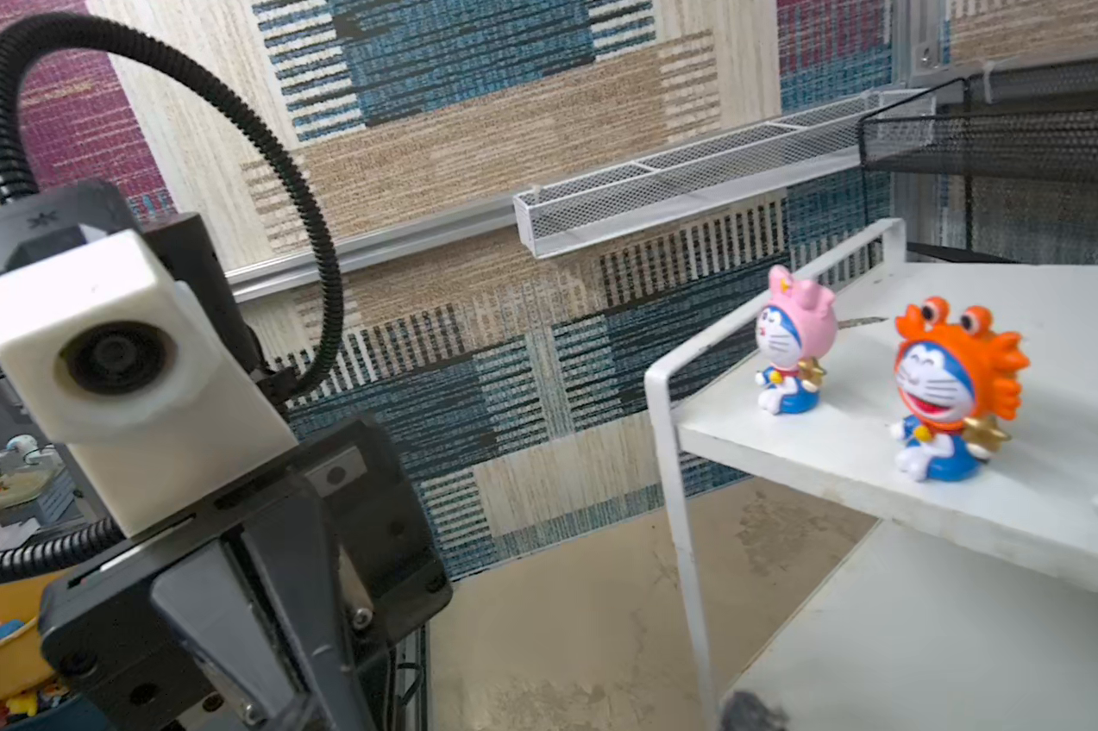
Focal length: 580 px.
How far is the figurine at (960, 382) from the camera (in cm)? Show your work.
Actual span ≈ 4.7 cm
Edge pixels: (956, 480), (964, 312)
Span in the image = √((964 − 956)² + (480 − 312)²) = 168 px
Depth = focal length × actual span / span in the image = 580 × 4.7 / 168 = 16.2 cm
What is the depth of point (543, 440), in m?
0.775
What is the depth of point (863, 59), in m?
0.674
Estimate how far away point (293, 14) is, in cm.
56.9
